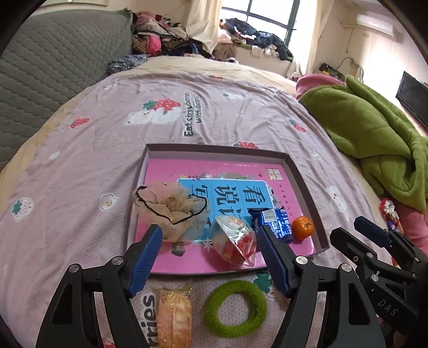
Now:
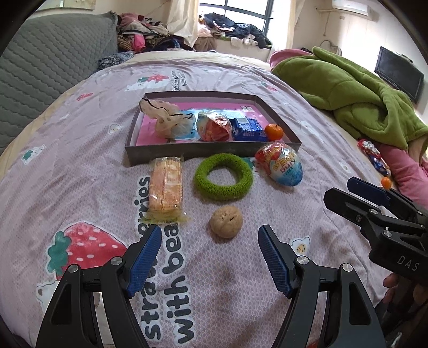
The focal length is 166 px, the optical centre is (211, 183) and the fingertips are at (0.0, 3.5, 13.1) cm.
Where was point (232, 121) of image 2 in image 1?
[256, 220]
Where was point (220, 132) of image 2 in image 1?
[240, 263]
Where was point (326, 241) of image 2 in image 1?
out of view
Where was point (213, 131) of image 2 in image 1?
[231, 257]
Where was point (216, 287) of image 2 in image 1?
out of view
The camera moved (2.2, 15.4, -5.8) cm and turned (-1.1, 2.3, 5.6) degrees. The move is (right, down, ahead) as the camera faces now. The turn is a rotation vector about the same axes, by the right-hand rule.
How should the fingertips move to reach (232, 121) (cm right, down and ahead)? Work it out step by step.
In image 1: (256, 220)
Lens distortion: small
Without the rotation = (256, 220) rotated by (1.1, -2.3, -5.6) degrees = (252, 212)
Shift in y = 212 - 121 = 91 px
Pixels from centre = 212 - 183 = 29 px
Depth = (focal length × move down - pixels from centre × move ahead) / shift = (166 × 15.4 - 29 × (-5.8)) / 91 = (2556.4 - (-168.2)) / 91 = 2724.6 / 91 = 29.9 cm
Right of the camera ≈ 4.0 cm
Down from the camera ≈ -11.8 cm
From the fingertips = (right, down, depth) - fingertips = (4.0, -11.8, 29.9) - (0.0, 3.5, 13.1) = (4.0, -15.3, 16.8) cm
Between the fingers? no
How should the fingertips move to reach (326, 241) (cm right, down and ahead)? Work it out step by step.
In image 1: out of view, so can't triangulate
Estimated depth ≈ 17.1 cm
Right of the camera ≈ 15.4 cm
Down from the camera ≈ 7.6 cm
From the fingertips = (right, down, depth) - fingertips = (15.4, 7.6, 17.1) - (0.0, 3.5, 13.1) = (15.4, 4.1, 4.0) cm
Between the fingers? no
